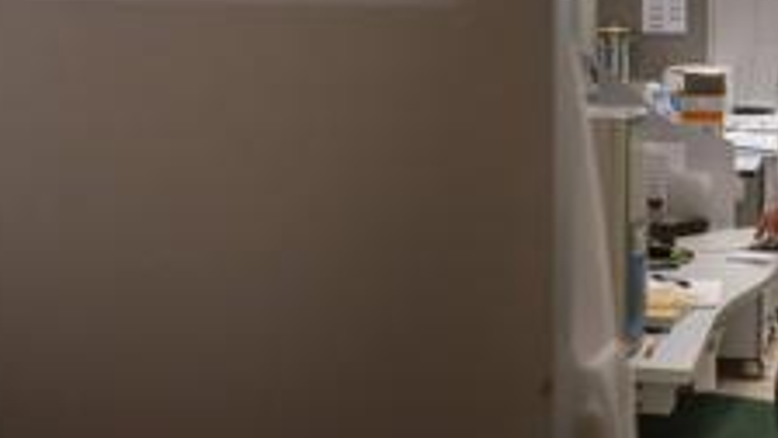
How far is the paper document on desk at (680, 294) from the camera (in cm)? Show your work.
Endpoints: (646, 297), (724, 296)
Physical span ≈ 13.8 cm
Span in the image = √((724 - 646)² + (297 - 296)²) = 78 px
Focal length ≈ 1560 px
Distance = focal length · physical span / span in the image = 1560 · 13.8 / 78 = 276.0 cm
